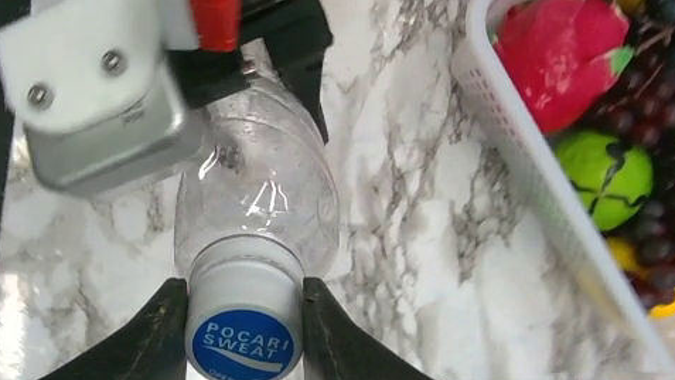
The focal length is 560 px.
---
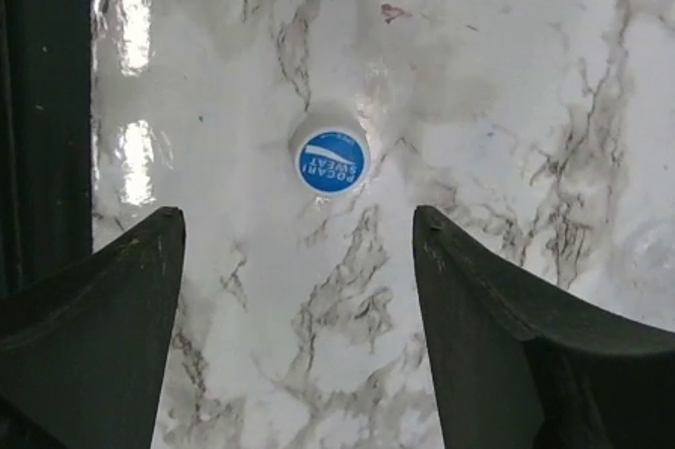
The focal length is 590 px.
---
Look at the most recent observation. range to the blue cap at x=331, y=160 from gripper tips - 74 mm
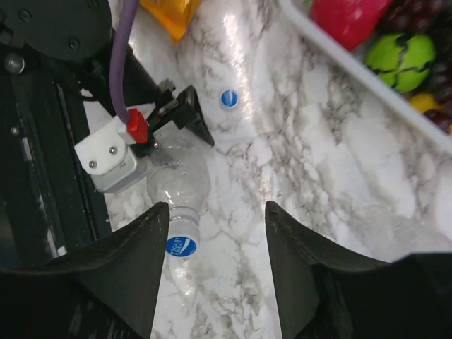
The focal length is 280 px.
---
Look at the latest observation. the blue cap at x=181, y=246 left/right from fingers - left by 30 mm
